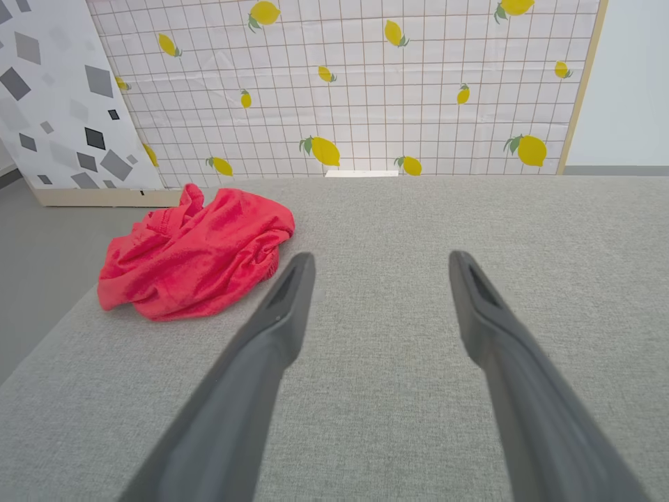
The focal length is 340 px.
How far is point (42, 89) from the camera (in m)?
0.951
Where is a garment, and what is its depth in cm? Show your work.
Location: (197, 253)
Edge pixels: (131, 303), (270, 200)
Apparent span = sqrt((270 - 131)**2 + (303 - 200)**2) = 173 px
Physical span ~ 15.5 cm
Depth = focal length * physical span / apparent span = 340 * 15.5 / 173 = 30.5 cm
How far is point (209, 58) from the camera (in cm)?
87.1
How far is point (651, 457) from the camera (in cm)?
19.0
